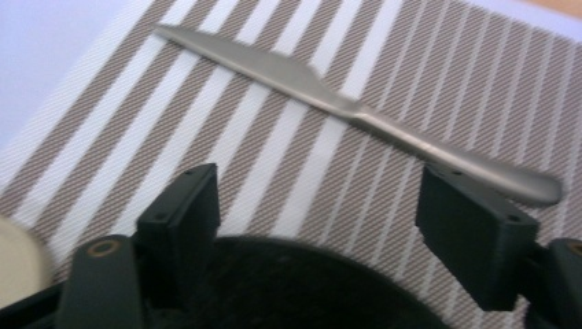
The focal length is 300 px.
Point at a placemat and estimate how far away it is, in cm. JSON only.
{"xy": [150, 113], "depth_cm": 15.7}
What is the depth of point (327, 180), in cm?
14.9
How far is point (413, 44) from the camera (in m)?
0.174
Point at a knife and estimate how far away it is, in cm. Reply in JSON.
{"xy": [527, 187], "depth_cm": 14.6}
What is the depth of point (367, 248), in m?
0.141
